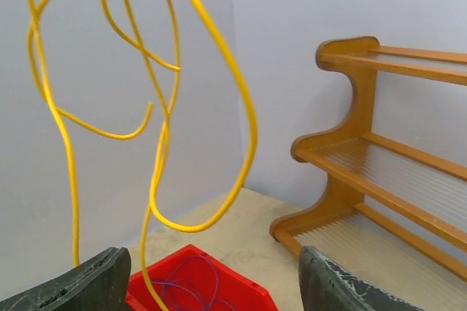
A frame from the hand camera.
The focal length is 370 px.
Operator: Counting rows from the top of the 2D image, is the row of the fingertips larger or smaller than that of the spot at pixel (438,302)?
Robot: The row number is smaller for the fingertips.
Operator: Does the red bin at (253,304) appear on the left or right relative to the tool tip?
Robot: Right.
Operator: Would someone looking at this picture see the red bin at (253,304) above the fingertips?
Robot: No.
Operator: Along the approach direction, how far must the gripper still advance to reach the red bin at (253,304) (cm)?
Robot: 11 centimetres ahead.
